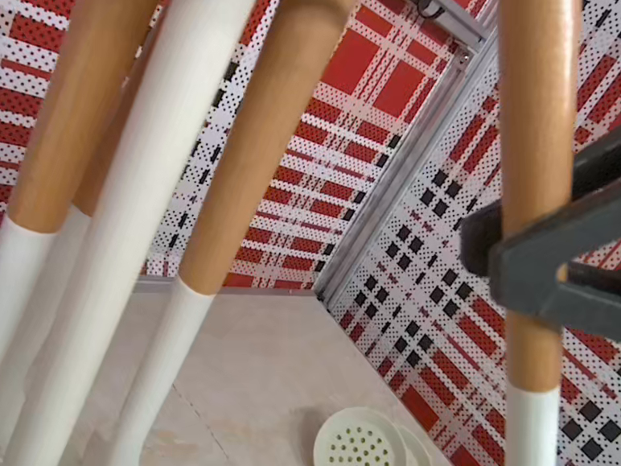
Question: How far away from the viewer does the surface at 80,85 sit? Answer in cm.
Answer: 15.9 cm.

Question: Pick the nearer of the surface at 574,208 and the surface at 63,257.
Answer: The surface at 574,208.

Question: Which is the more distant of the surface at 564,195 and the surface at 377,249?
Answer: The surface at 377,249.

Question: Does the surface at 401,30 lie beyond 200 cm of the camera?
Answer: Nope.

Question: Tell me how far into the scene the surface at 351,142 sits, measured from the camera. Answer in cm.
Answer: 83.2 cm.

